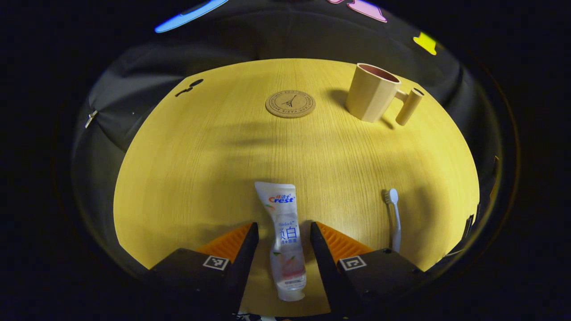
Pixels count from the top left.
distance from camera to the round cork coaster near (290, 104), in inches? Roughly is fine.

9 inches

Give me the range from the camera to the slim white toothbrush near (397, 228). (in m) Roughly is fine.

0.12 metres

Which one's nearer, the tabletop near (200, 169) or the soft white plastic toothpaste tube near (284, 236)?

The soft white plastic toothpaste tube

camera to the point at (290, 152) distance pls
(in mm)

195 millimetres

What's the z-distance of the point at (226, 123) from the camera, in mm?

226 millimetres

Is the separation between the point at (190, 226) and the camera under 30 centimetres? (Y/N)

Y

